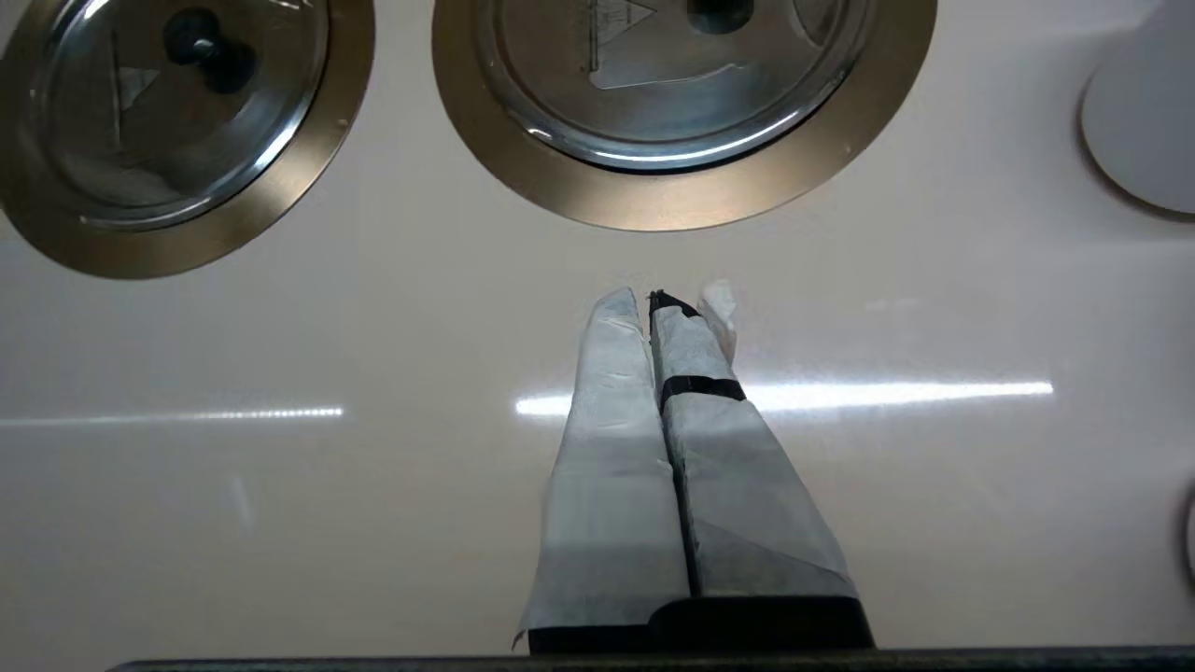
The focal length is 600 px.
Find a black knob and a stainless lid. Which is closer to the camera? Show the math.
Black knob: at (197, 45), depth ≈ 37.7 cm
Stainless lid: at (653, 85), depth ≈ 33.0 cm
Compare the depths: 33.0 < 37.7
Answer: stainless lid
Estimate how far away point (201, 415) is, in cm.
34.3
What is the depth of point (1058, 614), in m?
0.264
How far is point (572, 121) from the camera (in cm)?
33.8
